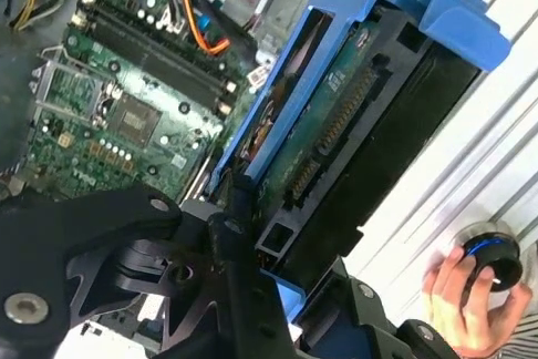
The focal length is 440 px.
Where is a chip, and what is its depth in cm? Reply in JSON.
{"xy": [134, 121], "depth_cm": 43.7}
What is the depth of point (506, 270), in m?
0.449
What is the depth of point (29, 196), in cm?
41.8
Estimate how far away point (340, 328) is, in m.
0.117
